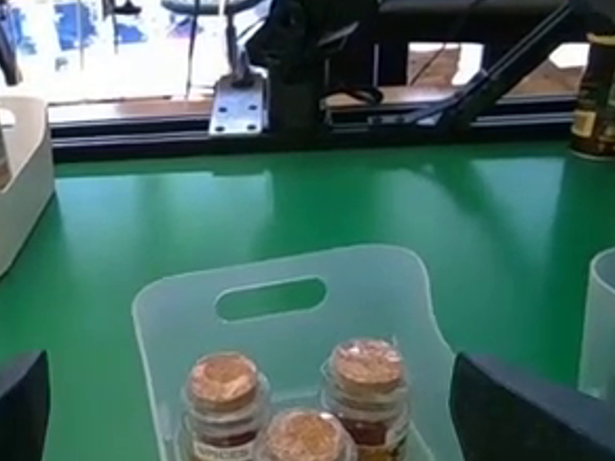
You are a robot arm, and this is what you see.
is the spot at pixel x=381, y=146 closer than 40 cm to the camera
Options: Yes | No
No
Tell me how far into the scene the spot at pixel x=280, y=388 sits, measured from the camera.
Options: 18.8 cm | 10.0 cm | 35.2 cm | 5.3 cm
35.2 cm
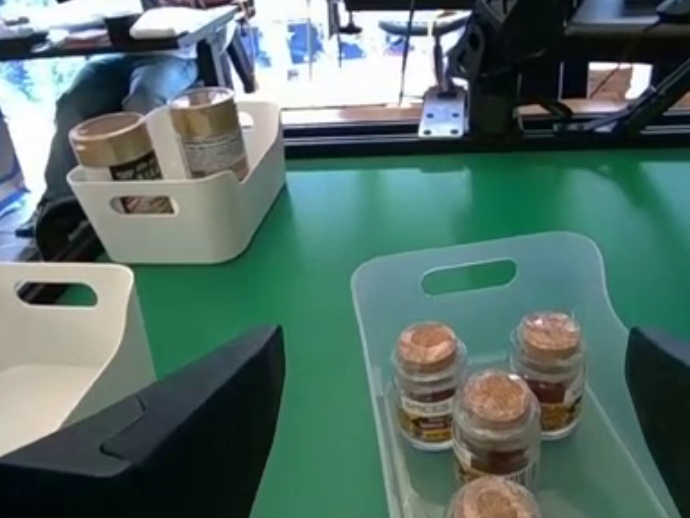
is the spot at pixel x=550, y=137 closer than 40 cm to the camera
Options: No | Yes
No
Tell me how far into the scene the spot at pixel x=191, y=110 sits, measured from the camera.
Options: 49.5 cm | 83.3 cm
49.5 cm
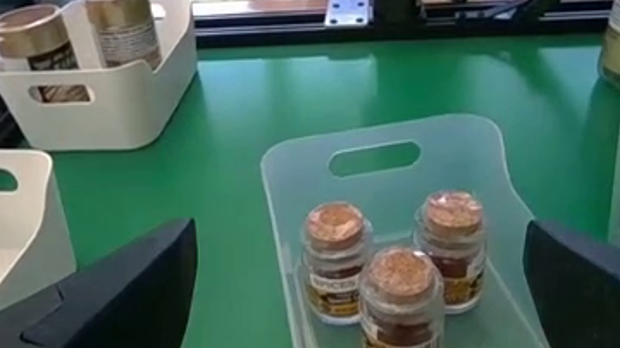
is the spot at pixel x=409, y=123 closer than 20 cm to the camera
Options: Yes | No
No
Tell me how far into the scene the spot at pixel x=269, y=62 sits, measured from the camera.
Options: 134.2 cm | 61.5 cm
61.5 cm
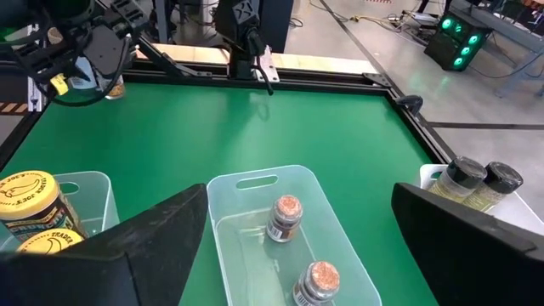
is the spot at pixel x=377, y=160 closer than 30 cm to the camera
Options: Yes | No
No
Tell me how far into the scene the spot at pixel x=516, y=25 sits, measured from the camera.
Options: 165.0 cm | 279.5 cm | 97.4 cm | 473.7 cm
279.5 cm
